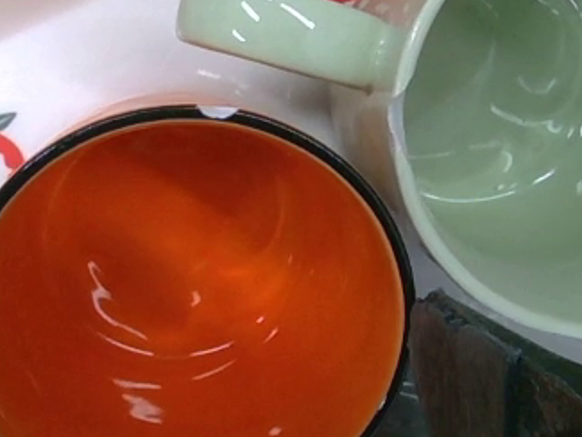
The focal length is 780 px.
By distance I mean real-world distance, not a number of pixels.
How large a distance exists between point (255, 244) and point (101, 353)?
0.156 feet

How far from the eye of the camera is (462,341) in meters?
0.127

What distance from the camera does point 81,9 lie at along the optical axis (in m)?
0.211

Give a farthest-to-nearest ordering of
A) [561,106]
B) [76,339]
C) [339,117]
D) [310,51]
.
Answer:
1. [561,106]
2. [339,117]
3. [76,339]
4. [310,51]

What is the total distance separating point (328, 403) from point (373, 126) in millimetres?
60

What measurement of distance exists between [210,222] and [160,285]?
0.021m

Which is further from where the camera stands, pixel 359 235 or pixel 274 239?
pixel 274 239

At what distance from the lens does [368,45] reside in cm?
14.8

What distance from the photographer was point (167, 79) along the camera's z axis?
8.62 inches

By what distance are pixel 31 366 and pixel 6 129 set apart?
0.267 feet

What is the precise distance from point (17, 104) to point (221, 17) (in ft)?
0.302

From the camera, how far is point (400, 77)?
0.456 ft

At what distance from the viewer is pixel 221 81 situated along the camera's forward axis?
0.221 m

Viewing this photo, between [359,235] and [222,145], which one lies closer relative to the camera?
[359,235]

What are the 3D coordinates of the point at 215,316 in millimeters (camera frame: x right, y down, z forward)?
(-20, 25, 201)

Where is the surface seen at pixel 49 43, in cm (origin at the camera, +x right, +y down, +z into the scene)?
(-6.8, -4.9, 21.1)

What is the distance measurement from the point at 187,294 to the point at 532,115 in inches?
4.38

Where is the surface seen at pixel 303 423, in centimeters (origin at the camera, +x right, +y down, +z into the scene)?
(0.2, 4.4, 16.9)

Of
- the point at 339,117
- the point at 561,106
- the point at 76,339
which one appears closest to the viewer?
the point at 76,339

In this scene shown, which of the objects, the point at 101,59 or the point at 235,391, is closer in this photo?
the point at 235,391

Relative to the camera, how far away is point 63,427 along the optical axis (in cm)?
16.1

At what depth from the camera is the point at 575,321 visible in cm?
15.5

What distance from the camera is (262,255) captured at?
0.655 feet
